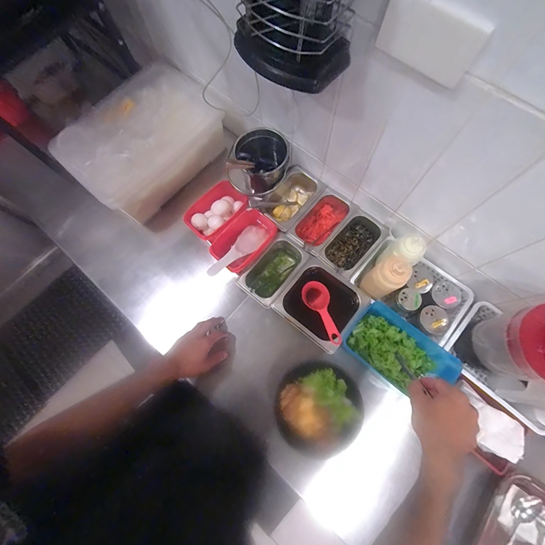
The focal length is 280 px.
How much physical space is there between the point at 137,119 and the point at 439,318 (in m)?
0.865

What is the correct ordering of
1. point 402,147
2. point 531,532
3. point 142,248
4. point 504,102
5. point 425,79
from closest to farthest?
point 504,102 → point 425,79 → point 402,147 → point 531,532 → point 142,248

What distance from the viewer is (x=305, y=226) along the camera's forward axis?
29.69 inches

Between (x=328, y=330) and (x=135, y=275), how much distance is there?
57.1 cm

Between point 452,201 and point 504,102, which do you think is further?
point 452,201

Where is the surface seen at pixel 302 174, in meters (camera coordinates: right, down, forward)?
(0.085, -0.277, 0.784)

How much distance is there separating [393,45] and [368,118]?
0.440 feet

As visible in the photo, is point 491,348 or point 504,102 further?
point 491,348

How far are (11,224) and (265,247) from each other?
1.054 m

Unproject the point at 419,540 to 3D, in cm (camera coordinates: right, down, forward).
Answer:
(18.0, 32.9, 34.0)

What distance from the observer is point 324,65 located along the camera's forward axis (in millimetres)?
400

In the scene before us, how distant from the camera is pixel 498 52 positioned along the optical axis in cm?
30.8

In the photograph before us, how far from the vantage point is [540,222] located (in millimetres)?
423

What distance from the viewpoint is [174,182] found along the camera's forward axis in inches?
31.00

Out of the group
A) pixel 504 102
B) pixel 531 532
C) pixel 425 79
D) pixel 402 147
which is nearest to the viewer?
pixel 504 102

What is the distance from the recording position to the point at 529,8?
0.270 meters

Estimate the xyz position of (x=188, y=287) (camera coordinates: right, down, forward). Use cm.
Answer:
(-24.1, 4.3, 79.5)

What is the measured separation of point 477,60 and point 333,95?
0.775 ft

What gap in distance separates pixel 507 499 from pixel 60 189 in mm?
1426

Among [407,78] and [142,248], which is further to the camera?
[142,248]

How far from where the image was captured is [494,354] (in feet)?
1.906

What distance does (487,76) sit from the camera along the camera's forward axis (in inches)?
12.93

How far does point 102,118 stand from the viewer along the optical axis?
2.352ft
